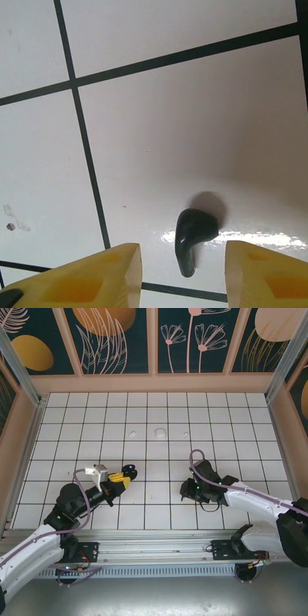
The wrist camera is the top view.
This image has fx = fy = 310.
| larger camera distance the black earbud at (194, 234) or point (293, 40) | The black earbud at (194, 234) |
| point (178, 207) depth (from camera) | 129 mm |
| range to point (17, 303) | 62 mm |
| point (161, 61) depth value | 118 mm |
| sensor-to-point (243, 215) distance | 115 mm |
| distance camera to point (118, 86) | 131 mm |
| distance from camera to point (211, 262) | 127 mm |
